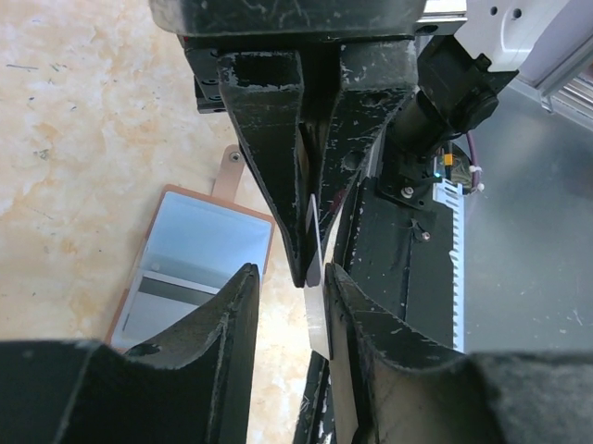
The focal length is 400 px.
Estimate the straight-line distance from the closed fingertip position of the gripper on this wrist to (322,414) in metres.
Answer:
0.21

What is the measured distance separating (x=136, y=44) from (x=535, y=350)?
527 mm

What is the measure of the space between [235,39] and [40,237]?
27.1 centimetres

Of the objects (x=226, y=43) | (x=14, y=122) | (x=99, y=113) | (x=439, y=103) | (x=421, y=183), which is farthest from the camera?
(x=421, y=183)

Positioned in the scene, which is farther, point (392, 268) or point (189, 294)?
point (392, 268)

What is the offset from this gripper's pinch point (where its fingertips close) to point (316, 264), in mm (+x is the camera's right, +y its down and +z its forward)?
(11, -1, 25)

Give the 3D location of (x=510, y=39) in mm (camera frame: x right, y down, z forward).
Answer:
(181, -155, 338)

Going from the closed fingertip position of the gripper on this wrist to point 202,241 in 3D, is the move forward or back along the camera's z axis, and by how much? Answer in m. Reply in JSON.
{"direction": "forward", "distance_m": 0.181}

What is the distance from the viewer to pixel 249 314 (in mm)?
113

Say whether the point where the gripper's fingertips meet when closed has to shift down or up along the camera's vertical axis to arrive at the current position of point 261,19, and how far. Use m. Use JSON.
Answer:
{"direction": "up", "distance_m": 0.067}

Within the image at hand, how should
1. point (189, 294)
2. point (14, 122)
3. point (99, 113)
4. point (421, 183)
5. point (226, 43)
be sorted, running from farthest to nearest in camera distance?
1. point (421, 183)
2. point (99, 113)
3. point (14, 122)
4. point (189, 294)
5. point (226, 43)

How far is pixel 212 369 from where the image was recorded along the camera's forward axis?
0.214 feet

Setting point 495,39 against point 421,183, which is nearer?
point 495,39

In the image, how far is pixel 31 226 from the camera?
29.6cm

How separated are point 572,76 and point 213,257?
0.70 metres

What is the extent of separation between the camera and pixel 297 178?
14.7 centimetres

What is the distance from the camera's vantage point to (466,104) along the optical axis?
15.28 inches

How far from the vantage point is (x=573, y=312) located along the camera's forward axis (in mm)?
459

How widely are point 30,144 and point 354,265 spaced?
30.3 centimetres

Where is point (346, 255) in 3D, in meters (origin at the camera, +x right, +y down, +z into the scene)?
(0.048, 0.033, 0.390)

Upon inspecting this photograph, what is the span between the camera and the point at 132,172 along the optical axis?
349mm

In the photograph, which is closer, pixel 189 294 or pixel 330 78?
pixel 330 78

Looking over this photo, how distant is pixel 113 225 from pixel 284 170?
23.0 centimetres

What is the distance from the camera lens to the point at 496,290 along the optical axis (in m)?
0.43

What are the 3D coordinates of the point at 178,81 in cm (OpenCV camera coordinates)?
(-12.5, -14.8, 42.0)

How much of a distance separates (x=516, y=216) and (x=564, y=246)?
0.248ft

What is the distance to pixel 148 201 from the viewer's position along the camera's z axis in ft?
1.12
